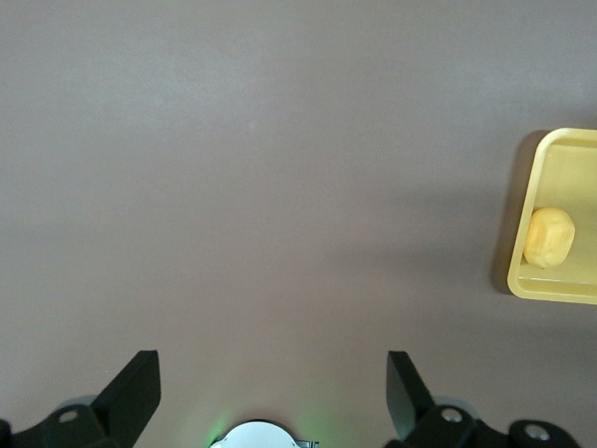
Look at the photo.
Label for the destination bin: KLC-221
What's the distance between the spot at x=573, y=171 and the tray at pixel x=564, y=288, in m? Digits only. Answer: 0.185
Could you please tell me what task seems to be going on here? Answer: The gripper seems to be moving a rounded yellow object into or out of a yellow tray, though it isn't holding anything right now.
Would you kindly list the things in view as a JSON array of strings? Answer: ["yellow tray", "rounded yellow object that looks like a potato", "two black gripper fingers", "white rounded object at the bottom edge", "plain grey surface"]
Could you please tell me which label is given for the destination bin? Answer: The destination bin's label is KLC-221.
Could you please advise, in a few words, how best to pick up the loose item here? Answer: Grip its sides gently from above.
